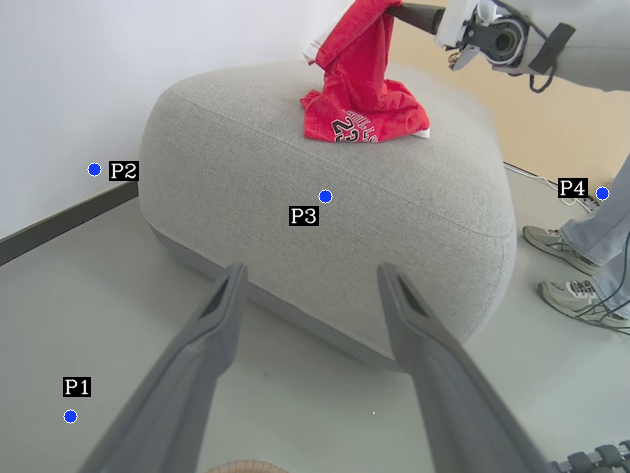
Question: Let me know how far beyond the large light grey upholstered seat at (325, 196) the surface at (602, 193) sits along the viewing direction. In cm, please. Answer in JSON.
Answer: {"result_cm": 128.8}

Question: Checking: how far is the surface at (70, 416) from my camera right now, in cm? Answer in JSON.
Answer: {"result_cm": 40.7}

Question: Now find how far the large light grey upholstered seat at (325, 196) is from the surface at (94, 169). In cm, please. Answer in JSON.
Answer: {"result_cm": 51.6}

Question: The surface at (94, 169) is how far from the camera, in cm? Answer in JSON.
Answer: {"result_cm": 64.1}

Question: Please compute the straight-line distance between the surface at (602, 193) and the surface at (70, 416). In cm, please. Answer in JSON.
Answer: {"result_cm": 228.8}

